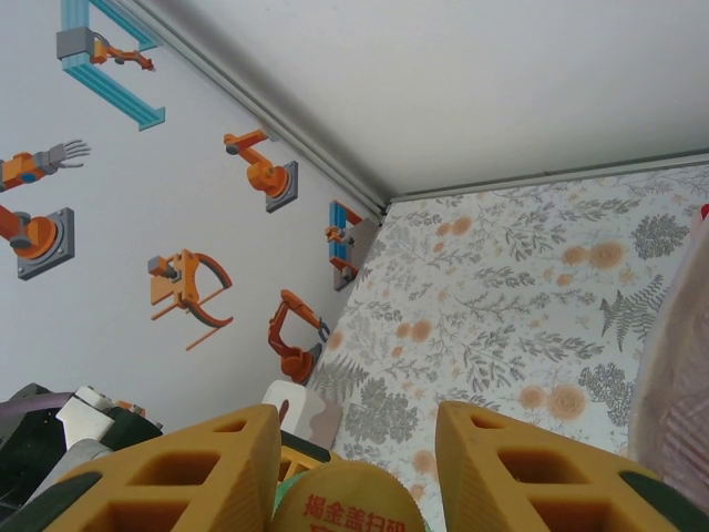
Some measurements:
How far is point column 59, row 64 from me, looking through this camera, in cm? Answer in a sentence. The distance from the camera to point column 59, row 64 is 66.4 cm.
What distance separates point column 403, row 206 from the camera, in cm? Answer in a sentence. From the viewpoint of this photo, point column 403, row 206 is 93.8 cm away.
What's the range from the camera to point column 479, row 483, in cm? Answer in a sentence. Along the camera's viewing axis, point column 479, row 483 is 6.4 cm out.
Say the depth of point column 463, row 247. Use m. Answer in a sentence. The range from the camera to point column 463, row 247 is 0.745 m.
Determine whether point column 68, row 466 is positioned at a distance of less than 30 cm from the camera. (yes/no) Yes
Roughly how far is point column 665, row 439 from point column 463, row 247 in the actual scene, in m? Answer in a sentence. Measured in 3D, the distance from point column 665, row 439 to point column 463, row 247 is 0.574 m.
